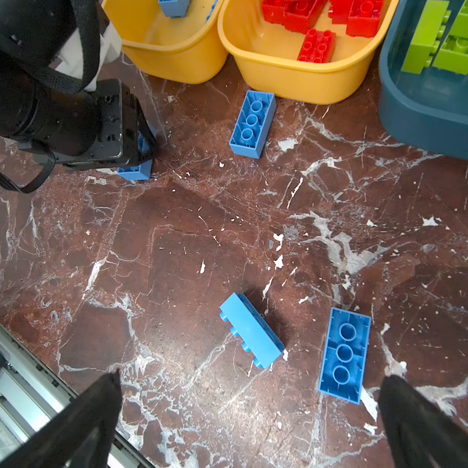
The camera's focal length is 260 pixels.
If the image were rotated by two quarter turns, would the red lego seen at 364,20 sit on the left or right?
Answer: left
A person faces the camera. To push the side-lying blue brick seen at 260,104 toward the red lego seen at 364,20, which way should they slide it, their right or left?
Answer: left
